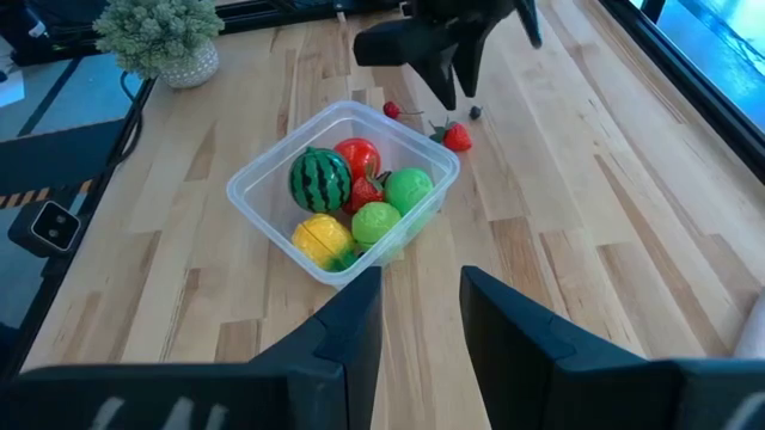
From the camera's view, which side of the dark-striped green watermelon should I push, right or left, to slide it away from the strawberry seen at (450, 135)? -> right
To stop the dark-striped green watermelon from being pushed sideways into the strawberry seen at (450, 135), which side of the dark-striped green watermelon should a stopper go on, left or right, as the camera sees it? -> right
